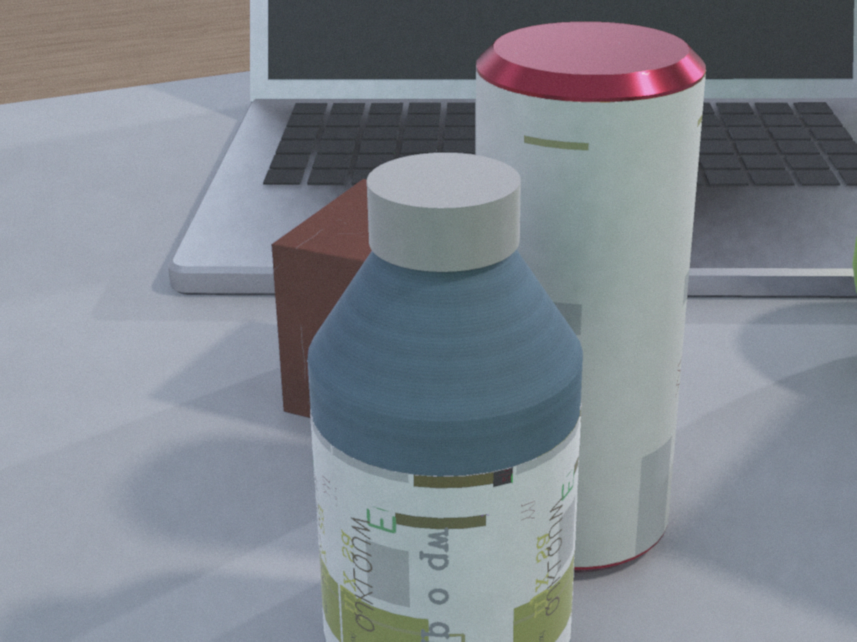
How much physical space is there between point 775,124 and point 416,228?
42.1 cm

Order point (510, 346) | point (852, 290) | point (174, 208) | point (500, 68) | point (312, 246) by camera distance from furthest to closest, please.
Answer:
point (174, 208) > point (852, 290) > point (312, 246) > point (500, 68) > point (510, 346)

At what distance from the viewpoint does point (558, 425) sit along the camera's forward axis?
0.266 metres

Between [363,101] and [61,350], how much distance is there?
0.259 metres

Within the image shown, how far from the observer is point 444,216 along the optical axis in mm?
248

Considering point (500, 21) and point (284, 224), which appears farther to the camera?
point (500, 21)

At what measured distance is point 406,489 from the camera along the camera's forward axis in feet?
0.855

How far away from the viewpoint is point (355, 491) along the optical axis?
268mm

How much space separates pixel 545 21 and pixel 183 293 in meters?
0.267

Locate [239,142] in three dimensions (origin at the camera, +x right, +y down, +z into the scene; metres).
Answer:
(-0.088, -0.083, 0.619)

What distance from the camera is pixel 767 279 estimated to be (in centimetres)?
48.8

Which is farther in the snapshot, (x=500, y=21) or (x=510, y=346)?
(x=500, y=21)

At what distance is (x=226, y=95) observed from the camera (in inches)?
28.50

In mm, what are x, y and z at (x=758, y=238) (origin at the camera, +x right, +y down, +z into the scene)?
(127, -32, 513)

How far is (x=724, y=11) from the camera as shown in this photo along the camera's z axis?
66.7 cm

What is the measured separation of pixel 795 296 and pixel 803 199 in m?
0.072

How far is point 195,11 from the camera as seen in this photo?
13.076 ft

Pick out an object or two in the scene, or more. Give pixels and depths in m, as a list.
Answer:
- bottle (445, 421): 0.253 m
